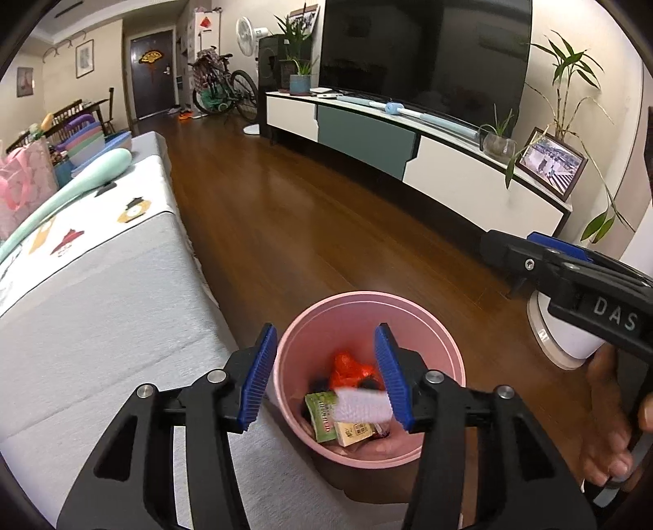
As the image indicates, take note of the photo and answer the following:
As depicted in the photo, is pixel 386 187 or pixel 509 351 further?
pixel 386 187

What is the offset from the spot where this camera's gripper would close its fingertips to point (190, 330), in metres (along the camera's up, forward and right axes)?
(-0.012, 0.029, -0.099)

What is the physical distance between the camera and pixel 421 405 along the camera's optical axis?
0.215ft

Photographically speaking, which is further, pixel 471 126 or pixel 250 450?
pixel 471 126

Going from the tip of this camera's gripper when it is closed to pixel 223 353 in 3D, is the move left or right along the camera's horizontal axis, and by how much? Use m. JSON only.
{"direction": "left", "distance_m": 0.069}

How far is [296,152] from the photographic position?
5.204 feet

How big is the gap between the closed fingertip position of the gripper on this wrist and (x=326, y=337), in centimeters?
28.5

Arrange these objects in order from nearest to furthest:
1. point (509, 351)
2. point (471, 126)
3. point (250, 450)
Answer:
point (250, 450) → point (509, 351) → point (471, 126)

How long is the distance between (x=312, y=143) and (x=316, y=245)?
1.01m

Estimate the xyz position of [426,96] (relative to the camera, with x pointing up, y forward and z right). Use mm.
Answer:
(703, 806, 410)

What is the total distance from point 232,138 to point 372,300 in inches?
83.09

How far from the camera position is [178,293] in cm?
18.2

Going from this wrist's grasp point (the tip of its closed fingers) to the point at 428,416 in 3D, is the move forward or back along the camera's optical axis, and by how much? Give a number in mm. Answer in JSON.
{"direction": "back", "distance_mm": 69}

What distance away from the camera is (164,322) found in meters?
0.16

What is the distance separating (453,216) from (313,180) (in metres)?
0.74

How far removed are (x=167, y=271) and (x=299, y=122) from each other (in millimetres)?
1364

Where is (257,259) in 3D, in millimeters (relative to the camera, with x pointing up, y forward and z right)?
(23, 840, -239)

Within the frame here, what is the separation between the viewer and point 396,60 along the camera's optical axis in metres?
0.81

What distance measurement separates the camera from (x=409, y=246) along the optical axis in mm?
930

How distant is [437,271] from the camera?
2.754 ft

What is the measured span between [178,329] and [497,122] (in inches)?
36.48

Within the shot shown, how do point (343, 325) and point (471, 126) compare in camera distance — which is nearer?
point (343, 325)

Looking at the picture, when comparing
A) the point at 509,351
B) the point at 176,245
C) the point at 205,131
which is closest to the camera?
the point at 176,245

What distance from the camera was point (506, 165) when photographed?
0.59 metres

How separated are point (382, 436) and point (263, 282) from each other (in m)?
0.56

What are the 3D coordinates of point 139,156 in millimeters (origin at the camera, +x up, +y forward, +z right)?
(270, 448, -464)

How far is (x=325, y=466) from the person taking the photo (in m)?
0.41
